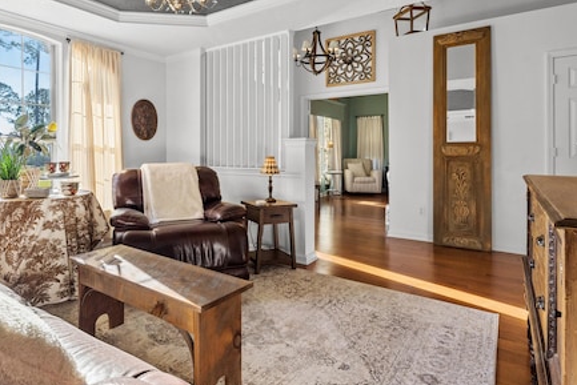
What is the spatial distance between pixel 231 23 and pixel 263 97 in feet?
3.07

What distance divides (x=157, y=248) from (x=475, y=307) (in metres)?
2.44

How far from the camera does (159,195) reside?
3.44 meters

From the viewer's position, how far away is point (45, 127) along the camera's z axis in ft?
9.73

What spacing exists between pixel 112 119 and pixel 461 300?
13.3ft

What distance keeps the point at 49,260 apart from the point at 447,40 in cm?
488

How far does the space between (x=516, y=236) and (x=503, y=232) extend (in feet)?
0.42

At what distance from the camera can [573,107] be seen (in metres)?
4.18

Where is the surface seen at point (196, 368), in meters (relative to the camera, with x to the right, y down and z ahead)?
(-0.41, 0.75, 1.58)

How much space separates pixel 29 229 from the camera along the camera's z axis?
252cm

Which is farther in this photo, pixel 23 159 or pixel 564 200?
pixel 23 159

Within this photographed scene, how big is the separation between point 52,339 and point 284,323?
74.6 inches

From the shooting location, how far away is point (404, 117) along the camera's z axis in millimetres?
5050

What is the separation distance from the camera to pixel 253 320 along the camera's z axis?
2532mm

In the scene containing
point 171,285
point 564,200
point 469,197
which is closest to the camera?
point 564,200

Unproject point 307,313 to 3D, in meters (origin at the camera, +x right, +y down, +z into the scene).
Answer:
(0.11, 0.85, 2.68)

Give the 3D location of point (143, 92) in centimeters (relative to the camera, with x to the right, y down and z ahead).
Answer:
(-202, -138, 468)

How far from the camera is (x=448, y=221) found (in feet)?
15.7

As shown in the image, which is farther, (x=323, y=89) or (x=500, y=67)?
(x=323, y=89)

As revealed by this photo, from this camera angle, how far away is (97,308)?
6.93 ft

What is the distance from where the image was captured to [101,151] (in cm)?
408

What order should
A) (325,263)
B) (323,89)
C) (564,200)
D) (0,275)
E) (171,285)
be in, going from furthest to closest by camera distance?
(323,89), (325,263), (0,275), (171,285), (564,200)

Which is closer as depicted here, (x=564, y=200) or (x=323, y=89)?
(x=564, y=200)
